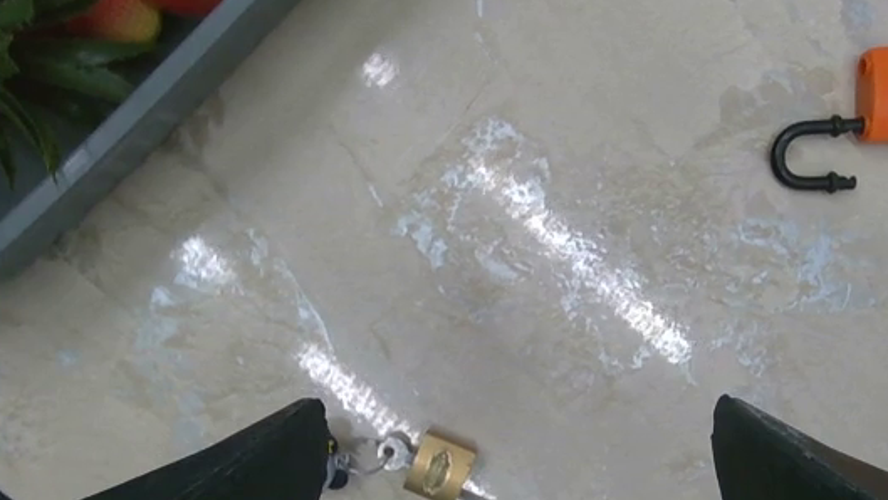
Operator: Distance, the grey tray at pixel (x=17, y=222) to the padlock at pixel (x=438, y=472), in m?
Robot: 0.195
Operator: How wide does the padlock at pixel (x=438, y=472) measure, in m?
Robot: 0.026
